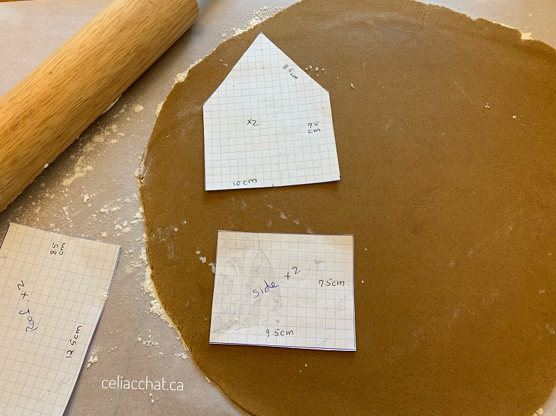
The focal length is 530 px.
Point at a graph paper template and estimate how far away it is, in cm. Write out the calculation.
Location: (268, 125)
Opposite edges: (262, 33), (272, 186)
Size in the image = √((272 − 262)² + (186 − 33)²) = 153 px
Actual size ≈ 12.3 cm
Depth = focal length × actual size / size in the image = 530 × 12.3 / 153 = 42.6 cm
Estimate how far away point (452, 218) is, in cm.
39.5
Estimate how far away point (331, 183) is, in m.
0.408
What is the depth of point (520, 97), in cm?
42.1
